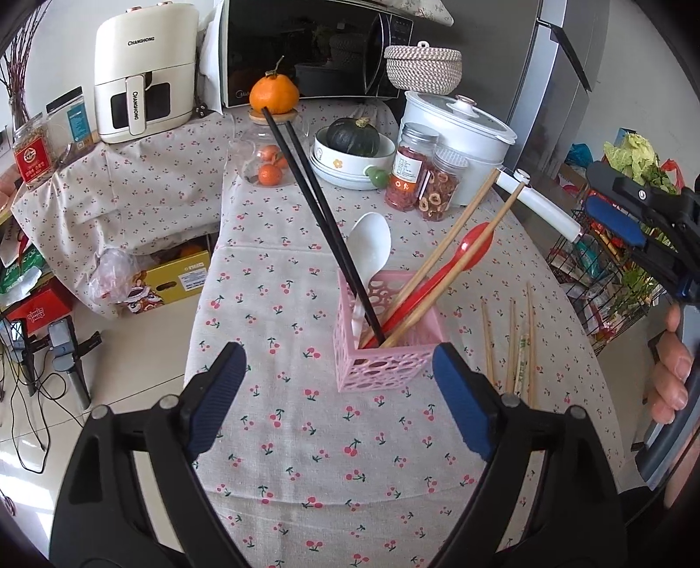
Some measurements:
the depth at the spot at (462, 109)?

The distance from the camera to the spot at (462, 109) is 15.6 in.

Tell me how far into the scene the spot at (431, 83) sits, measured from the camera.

Measured from the camera, the spot at (431, 83) is 16.0 in away.

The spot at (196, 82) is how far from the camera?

The spot at (196, 82) sits 16.2 in from the camera.

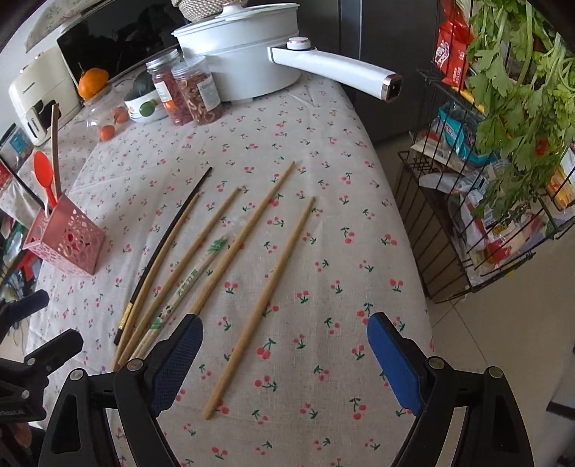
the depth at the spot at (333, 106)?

The distance from the camera to the spot at (333, 106) is 13.7 in.

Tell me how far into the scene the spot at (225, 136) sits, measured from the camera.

Measured from the camera, the spot at (225, 136) is 13.1 in away.

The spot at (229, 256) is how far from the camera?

The spot at (229, 256) sits 8.6 in from the camera.

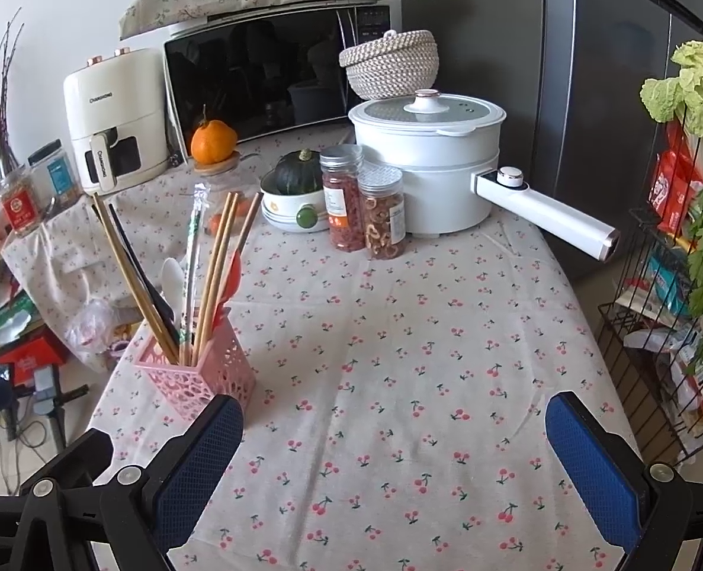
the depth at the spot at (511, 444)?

The distance from the camera to the spot at (511, 444) is 10.9 in.

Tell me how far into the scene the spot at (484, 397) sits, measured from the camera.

Measured from the camera, the spot at (484, 397) is 12.7 in away.

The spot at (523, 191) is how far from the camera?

The spot at (523, 191) sits 16.3 in from the camera.

